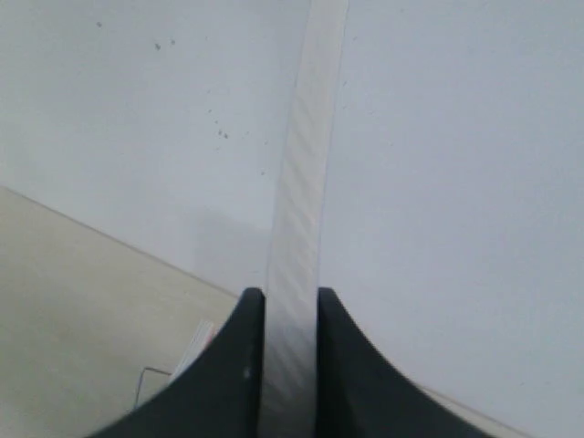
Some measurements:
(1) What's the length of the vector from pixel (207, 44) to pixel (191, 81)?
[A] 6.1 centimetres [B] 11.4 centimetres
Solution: [A] 6.1 centimetres
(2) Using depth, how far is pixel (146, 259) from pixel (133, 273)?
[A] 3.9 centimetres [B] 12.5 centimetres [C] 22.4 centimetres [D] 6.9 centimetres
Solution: [A] 3.9 centimetres
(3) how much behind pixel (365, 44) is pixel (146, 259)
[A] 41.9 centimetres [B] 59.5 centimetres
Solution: [A] 41.9 centimetres
